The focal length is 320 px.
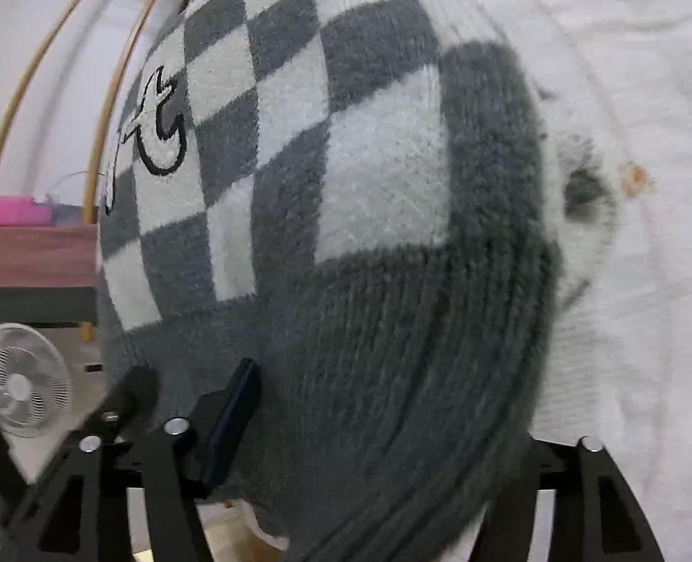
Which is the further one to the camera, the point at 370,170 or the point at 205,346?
the point at 205,346

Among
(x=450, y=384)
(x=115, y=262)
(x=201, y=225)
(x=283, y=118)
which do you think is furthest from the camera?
(x=115, y=262)

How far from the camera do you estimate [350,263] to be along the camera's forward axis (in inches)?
2.91

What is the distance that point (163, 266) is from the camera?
0.125 metres

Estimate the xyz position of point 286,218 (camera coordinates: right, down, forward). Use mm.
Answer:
(-17, -17, 86)

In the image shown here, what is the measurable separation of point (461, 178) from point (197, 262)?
0.098m

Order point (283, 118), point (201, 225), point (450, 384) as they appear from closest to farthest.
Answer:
point (450, 384), point (283, 118), point (201, 225)

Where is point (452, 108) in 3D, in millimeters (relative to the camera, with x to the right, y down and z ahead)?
(25, -40, 63)

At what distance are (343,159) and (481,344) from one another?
5.4 centimetres

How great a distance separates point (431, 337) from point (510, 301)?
0.75 inches

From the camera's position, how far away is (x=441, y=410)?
0.065m

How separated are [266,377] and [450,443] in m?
0.059

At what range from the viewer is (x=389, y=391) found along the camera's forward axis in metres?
0.070

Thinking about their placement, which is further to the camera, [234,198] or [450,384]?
[234,198]

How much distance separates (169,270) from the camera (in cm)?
12.2

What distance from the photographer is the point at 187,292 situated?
0.386ft

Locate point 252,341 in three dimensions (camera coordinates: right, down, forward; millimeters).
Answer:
(-31, 20, 99)

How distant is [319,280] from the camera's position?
0.079 meters

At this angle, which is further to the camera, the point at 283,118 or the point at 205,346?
the point at 205,346

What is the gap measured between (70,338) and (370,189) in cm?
158.9

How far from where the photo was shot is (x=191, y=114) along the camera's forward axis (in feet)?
0.367

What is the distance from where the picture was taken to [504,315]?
6.0cm

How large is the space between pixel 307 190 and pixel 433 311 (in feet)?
0.146
